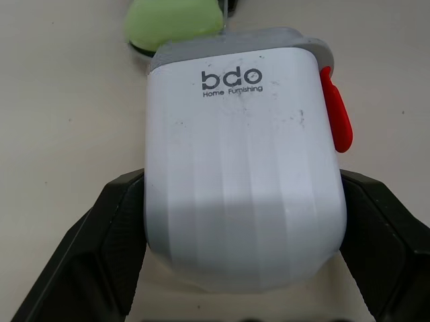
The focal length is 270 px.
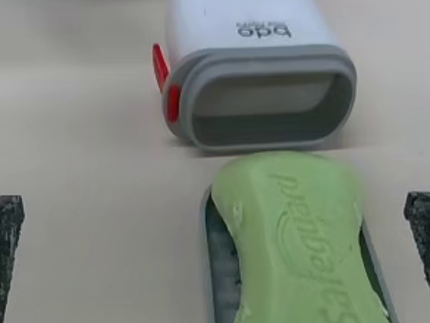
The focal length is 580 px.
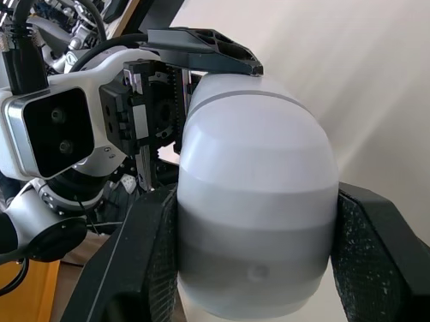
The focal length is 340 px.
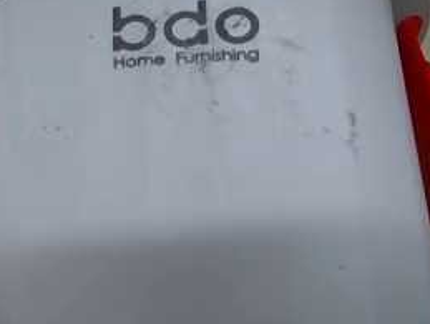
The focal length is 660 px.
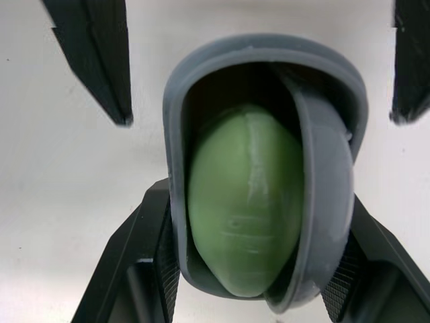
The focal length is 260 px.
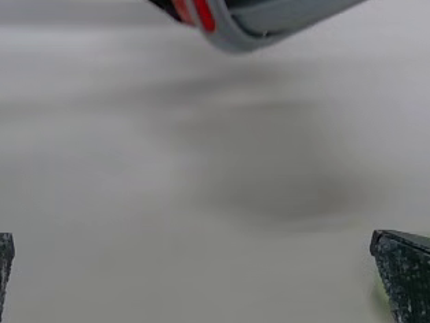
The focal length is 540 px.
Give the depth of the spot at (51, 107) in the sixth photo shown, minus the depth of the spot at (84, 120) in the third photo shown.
0.100 meters

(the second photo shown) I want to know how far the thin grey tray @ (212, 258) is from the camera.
0.182 meters

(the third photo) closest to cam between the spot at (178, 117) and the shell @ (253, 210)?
the shell @ (253, 210)

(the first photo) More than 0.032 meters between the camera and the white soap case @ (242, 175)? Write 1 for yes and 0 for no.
1

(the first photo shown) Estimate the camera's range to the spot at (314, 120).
0.080 meters

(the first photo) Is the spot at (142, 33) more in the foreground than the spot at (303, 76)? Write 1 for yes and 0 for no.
0

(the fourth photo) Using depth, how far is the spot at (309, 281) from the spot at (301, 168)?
0.014 meters

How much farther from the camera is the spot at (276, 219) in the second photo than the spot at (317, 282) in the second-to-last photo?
0.116 meters

